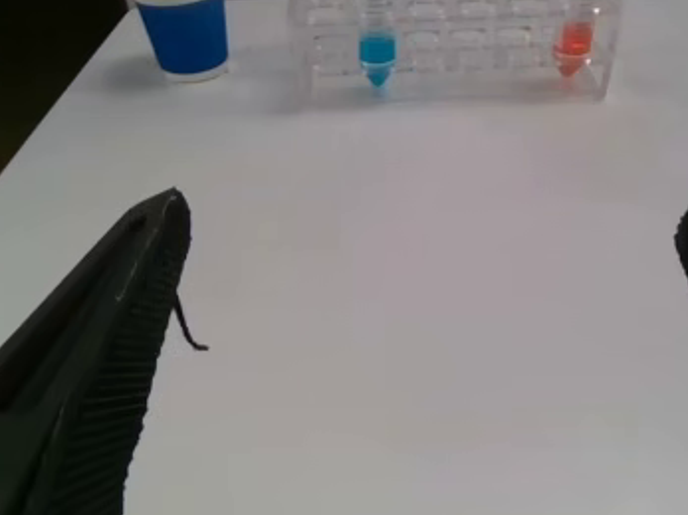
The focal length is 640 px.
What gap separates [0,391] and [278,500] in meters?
0.20

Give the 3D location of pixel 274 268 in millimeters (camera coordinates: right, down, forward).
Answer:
(-38, 6, 361)

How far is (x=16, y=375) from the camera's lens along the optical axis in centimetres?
8.0

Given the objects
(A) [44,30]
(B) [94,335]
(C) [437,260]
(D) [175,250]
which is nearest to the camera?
(B) [94,335]

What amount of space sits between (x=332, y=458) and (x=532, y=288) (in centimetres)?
14.0

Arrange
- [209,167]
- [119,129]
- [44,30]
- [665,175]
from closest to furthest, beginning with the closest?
[665,175] < [209,167] < [119,129] < [44,30]

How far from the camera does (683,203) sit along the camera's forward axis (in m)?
0.38

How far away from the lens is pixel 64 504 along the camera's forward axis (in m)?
0.07

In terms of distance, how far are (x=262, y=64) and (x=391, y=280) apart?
0.947ft

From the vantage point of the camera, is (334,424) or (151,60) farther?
(151,60)

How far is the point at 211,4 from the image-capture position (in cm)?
49.7

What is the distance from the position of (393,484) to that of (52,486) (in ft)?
0.69

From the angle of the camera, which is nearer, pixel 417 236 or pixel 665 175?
pixel 417 236

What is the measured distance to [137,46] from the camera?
1.965 ft

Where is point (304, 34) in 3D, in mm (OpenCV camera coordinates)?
(-29, -164, 466)

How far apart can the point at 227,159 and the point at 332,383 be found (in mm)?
206

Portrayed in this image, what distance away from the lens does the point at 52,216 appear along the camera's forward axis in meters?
0.41

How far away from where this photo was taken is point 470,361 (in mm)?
304

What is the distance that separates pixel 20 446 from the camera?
7.1cm

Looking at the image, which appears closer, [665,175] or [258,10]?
[665,175]

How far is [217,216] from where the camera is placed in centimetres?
39.8

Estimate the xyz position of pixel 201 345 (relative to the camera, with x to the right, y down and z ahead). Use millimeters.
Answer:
(-71, 44, 325)

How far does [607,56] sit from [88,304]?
45.7 centimetres
